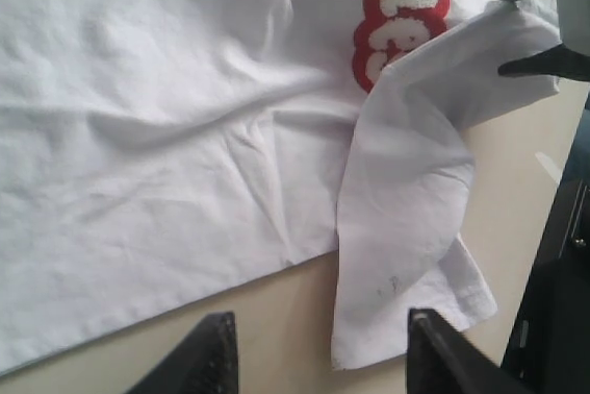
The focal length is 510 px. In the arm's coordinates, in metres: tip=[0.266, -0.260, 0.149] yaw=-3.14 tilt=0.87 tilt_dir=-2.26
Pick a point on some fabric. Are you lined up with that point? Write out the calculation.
Fabric: at (170, 124)
Spot straight below the gripper: (110, 350)
Error right in the picture ≈ 0.019 m
Error up in the picture ≈ 0.124 m
Picture right, in the arm's axes = (cos(yaw), sin(yaw)) = (cos(-3.14), sin(-3.14)) = (-1.000, -0.002)
Picture up, in the arm's axes = (-sin(yaw), cos(yaw)) = (0.002, -1.000)
Move = error right · picture right + error up · picture up = 0.019 · (-1.000, -0.002) + 0.124 · (0.002, -1.000) = (-0.019, -0.124) m
Goal = tip + move = (0.266, -0.260) + (-0.019, -0.124) = (0.247, -0.384) m
Distance to move = √((-0.019)² + (-0.124)²) = 0.125 m
Lined up (within 0.02 m)? 0.125 ≥ 0.02, so no
